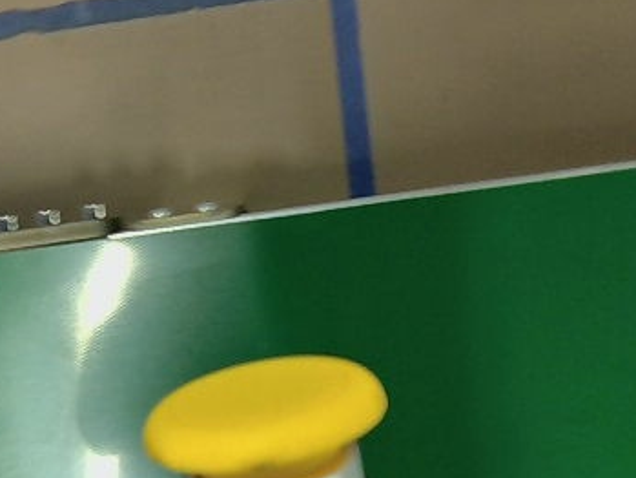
Let me check the distance from the spot at pixel <562, 409> to the yellow button at <265, 422>.
About 6.5 inches apart.
Let me check the distance from the spot at pixel <589, 59> to the spot at pixel <205, 143>.
About 5.8 inches apart.
Let me check the distance from the spot at pixel <456, 152> to the spot at pixel <334, 128>.
About 1.9 inches apart.
Let me check the distance from the spot at pixel <624, 42> to the spot at pixel <452, 0>.
About 2.6 inches apart.
What is the depth value of the spot at pixel <205, 143>?
That's 13.0 inches.
Where along the depth axis is the spot at pixel <334, 128>, counting from the camera?
The spot at pixel <334, 128> sits about 13.0 inches away.
Which one is more distant from the lens: the spot at pixel <452, 0> or the yellow button at <265, 422>?
The spot at pixel <452, 0> is deeper.
How far from the camera would you say the spot at pixel <624, 42> is?
Somewhere near 13.1 inches.
